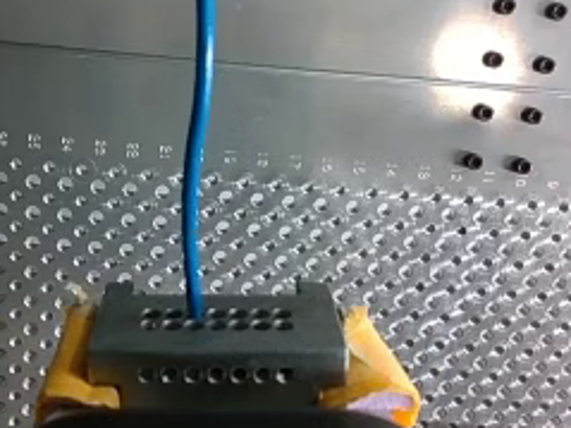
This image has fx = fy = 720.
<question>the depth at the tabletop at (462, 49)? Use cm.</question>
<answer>43.8 cm</answer>
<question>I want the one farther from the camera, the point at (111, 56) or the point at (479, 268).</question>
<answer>The point at (479, 268)</answer>
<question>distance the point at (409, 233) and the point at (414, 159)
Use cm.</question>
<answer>4.8 cm</answer>
